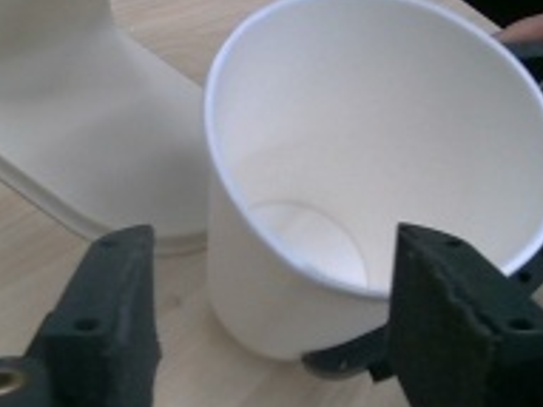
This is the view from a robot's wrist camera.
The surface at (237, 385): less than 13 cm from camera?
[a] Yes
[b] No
[b]
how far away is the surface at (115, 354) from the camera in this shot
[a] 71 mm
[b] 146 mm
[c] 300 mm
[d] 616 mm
[a]
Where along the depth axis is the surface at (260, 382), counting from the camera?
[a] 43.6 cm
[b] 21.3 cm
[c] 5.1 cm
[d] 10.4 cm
[b]
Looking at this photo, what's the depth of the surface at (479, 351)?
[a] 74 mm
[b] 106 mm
[a]
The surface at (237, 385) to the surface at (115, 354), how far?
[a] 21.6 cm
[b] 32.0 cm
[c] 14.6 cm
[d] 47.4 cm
[c]
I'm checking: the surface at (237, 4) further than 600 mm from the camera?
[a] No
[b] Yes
[a]
